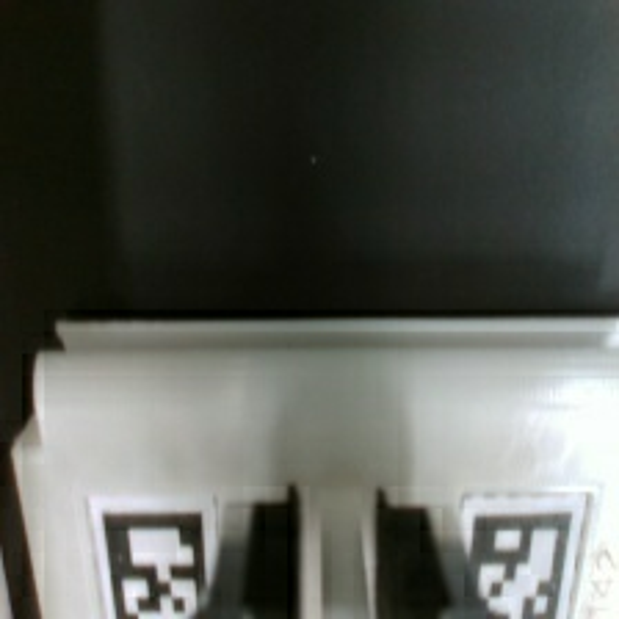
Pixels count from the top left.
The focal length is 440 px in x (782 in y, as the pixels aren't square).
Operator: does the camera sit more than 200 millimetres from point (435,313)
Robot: No.
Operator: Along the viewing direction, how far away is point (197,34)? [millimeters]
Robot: Around 80 millimetres.
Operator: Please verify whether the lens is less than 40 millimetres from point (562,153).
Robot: No.
